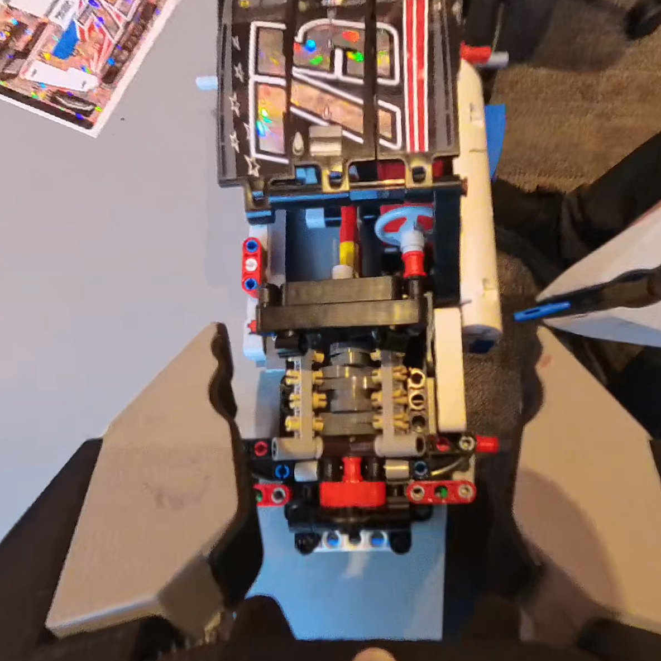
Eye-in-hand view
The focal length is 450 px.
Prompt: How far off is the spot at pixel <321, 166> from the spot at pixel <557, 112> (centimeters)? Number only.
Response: 101.6

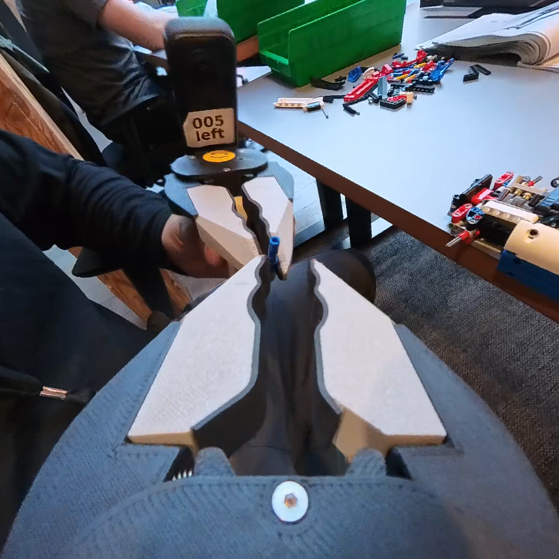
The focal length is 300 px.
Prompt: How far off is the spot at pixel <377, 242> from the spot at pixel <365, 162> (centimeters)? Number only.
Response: 89.6

